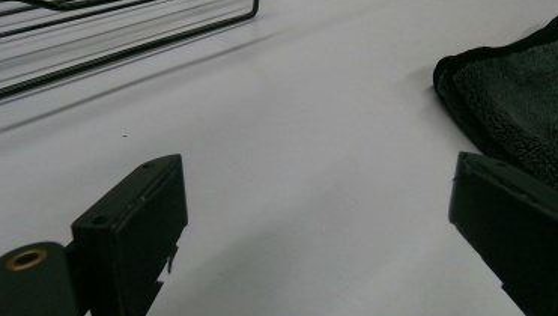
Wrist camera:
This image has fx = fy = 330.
Q1. Answer this for the image: the spot at [304, 214] closer to the camera than the spot at [226, 306]? Yes or no?
A1. no

Q2. If you stretched a string from the spot at [442, 184] straight to the spot at [226, 306], how long would it be (mm)?
A2. 123

Q3. From where the camera stands, is the spot at [379, 258] or the spot at [116, 139] closer?
A3. spot at [379, 258]

Q4. Of the two, the spot at [442, 184] and the spot at [406, 89], which is closest to the camera?
A4. spot at [442, 184]

Q5. How distant is the spot at [185, 59] from the spot at [379, 258] (mm)?
A5. 164

